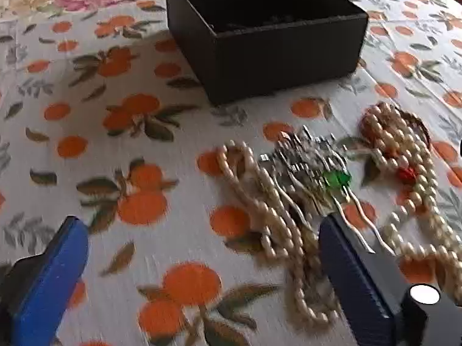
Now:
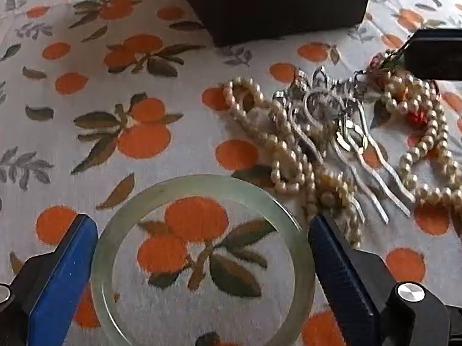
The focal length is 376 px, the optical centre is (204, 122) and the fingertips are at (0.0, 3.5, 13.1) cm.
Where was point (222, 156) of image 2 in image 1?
[216, 223]
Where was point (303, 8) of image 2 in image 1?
[295, 65]
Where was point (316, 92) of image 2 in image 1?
[307, 154]
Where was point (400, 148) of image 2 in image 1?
[387, 206]
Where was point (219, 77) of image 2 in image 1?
[213, 140]
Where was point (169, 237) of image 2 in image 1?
[166, 301]
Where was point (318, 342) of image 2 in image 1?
out of view
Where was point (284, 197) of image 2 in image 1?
[274, 262]
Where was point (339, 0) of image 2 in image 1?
[331, 54]
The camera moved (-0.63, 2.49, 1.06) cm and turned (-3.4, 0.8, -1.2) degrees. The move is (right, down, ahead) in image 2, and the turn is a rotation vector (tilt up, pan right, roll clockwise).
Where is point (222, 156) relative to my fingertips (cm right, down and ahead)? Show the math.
Match in image 1: (216, 223)
Lens distortion: small
Without the rotation = (216, 223) rotated by (3.4, -0.8, 1.2) degrees = (209, 200)
Parallax in y = 200 - 156 = 44 px
Pixels from centre = 200 - 122 = 78 px
Depth = (focal length · move down - pixels from centre · move ahead) / parallax = (376 · 2.49 - 78 · 1.06) / 44 = (936.24 - 82.68) / 44 = 853.56 / 44 = 19.4 cm
Right of the camera = (x - centre x) · depth / focal length = (222 - 204) · 19.4 / 376 = 0.9 cm
Down from the camera = (y - centre y) · depth / focal length = (156 - 122) · 19.4 / 376 = 1.8 cm
Offset = (right, down, depth) - fingertips = (0.9, 1.8, 19.4) - (0.0, 3.5, 13.1) = (0.9, -1.7, 6.3) cm
Between the fingers? no
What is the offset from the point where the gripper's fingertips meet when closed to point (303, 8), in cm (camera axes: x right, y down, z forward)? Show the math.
Match in image 1: (295, 65)
Lens distortion: too large to triangulate
Depth by eye ≈ 24.8 cm
Right of the camera ≈ 7.0 cm
Down from the camera ≈ -8.0 cm
Offset = (right, down, depth) - fingertips = (7.0, -8.0, 24.8) - (0.0, 3.5, 13.1) = (7.0, -11.5, 11.7) cm
Between the fingers? no
